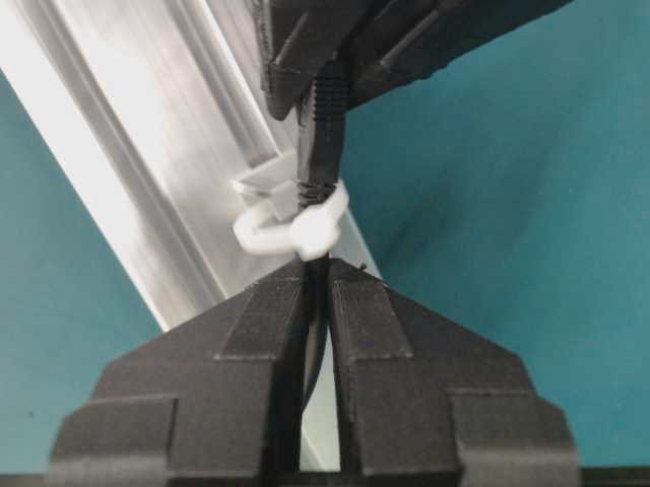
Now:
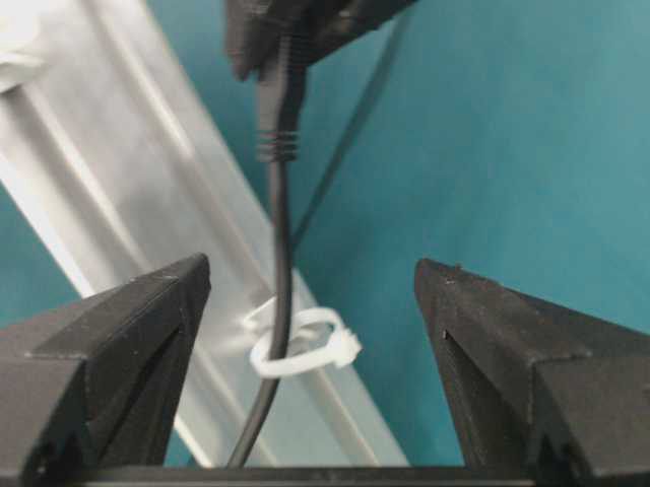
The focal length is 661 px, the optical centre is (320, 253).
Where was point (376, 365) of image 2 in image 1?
[404, 272]
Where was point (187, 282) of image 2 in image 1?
on the gripper
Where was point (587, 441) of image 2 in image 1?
on the gripper
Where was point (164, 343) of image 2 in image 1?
on the gripper
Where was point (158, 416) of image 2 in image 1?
on the gripper
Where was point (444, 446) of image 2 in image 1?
hidden
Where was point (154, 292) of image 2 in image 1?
on the gripper
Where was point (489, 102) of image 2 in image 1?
out of view
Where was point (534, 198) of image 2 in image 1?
out of view
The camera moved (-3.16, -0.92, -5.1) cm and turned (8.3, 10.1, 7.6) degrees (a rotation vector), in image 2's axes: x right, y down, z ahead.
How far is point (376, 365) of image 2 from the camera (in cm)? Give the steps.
Same point in image 1: (404, 272)
Lens distortion: small
Without the rotation = (404, 272) rotated by (-8.3, -10.1, -7.6) degrees = (296, 365)
Parallax in x = 296 - 376 = -80 px
Pixels from centre = 296 - 320 = -24 px
Depth = (focal length * move right - pixels from centre * move ahead) / parallax = (661 * (-3.16) - (-24) * (-5.1)) / (-80) = (-2088.76 - 122.4) / (-80) = -2211.16 / (-80) = 27.6 cm
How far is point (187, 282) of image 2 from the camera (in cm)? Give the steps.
Same point in image 1: it moves with the camera, so can't triangulate
Depth ≈ 14.0 cm
